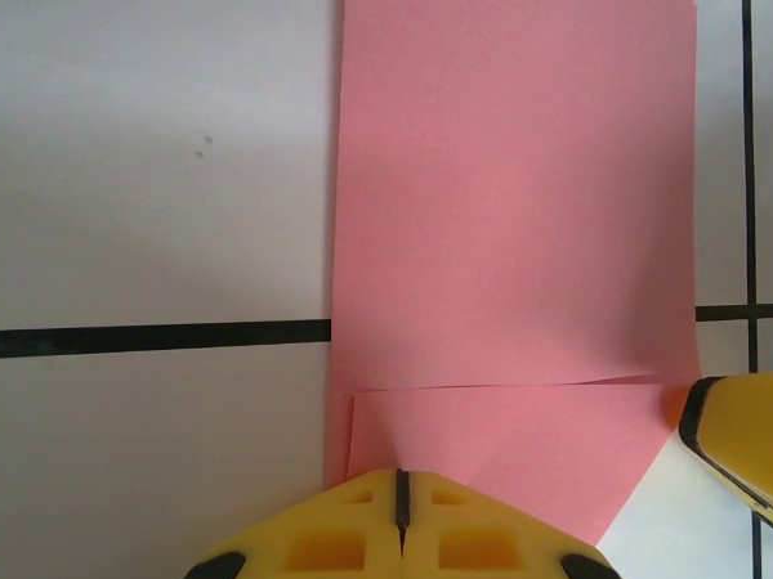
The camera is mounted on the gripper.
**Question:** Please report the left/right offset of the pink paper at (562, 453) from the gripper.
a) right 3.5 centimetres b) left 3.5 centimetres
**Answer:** a)

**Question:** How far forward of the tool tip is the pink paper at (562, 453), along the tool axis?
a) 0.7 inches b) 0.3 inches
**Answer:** a)

